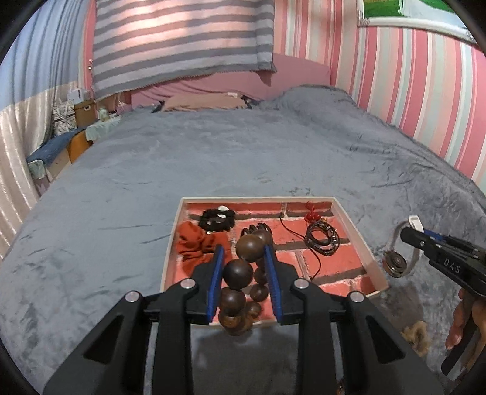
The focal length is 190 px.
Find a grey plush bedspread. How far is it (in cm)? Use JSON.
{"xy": [93, 239], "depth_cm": 27.9}
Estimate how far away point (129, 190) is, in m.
0.416
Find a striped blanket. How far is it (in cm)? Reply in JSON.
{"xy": [238, 40], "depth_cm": 120.3}
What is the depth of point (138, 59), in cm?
110.3
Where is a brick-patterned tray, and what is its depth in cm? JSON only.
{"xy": [353, 269], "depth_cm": 27.3}
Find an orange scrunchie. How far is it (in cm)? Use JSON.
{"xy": [196, 246], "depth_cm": 25.0}
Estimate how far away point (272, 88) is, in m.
1.533
